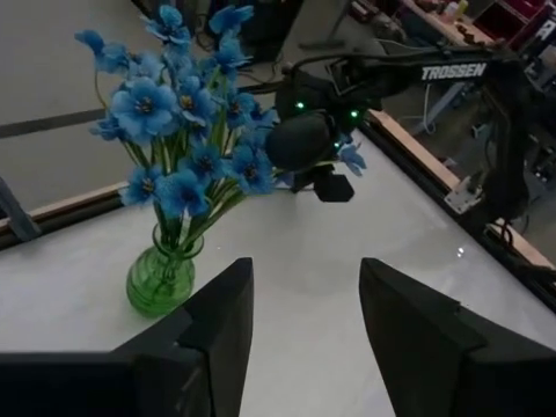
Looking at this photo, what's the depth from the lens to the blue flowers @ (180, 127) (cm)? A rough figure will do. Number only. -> 24
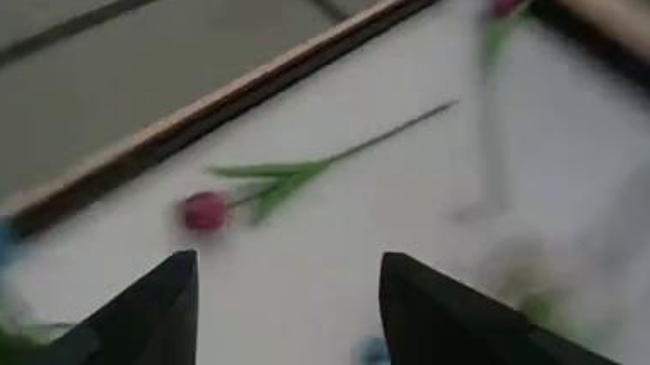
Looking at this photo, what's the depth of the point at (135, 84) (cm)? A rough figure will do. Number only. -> 170
